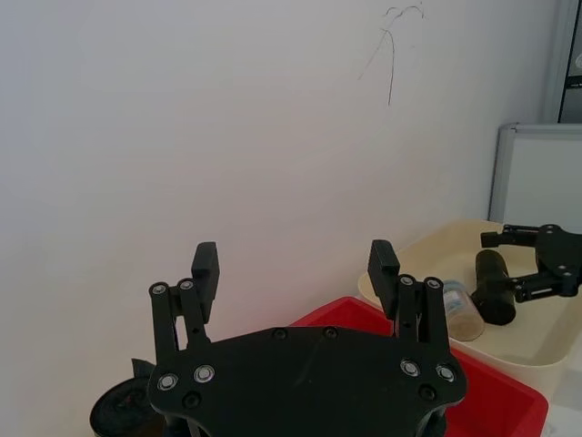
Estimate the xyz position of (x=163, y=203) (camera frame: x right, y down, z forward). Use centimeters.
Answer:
(-13.7, -2.0, 38.2)

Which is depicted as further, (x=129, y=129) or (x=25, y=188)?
(x=129, y=129)

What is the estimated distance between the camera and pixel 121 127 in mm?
340

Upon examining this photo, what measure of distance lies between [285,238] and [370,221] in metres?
0.182

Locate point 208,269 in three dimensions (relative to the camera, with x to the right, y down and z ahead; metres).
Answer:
(-0.036, 0.020, 0.155)

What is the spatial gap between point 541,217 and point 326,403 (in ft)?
3.055

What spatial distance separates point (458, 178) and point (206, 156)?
0.589 m

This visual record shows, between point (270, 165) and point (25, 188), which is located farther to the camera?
point (270, 165)

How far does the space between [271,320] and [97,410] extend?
0.314m

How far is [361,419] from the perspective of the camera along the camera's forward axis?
0.293 feet

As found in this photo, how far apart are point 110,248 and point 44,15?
20.7 centimetres

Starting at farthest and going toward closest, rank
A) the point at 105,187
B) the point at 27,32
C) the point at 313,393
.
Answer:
the point at 105,187, the point at 27,32, the point at 313,393

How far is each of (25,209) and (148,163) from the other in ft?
0.373

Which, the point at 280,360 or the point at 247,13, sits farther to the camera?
the point at 247,13

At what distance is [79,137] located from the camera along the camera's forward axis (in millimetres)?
321

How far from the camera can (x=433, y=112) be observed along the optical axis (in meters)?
0.657

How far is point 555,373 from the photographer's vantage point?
34.2 centimetres

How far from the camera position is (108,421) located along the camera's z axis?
0.213 meters

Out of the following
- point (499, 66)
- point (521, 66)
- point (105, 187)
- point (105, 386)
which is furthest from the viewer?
point (521, 66)

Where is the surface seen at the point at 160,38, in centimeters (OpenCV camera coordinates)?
(-12.7, -17.8, 34.4)

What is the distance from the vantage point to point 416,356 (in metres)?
0.105

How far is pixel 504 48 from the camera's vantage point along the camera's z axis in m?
0.769

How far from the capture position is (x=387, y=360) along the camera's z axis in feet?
0.339
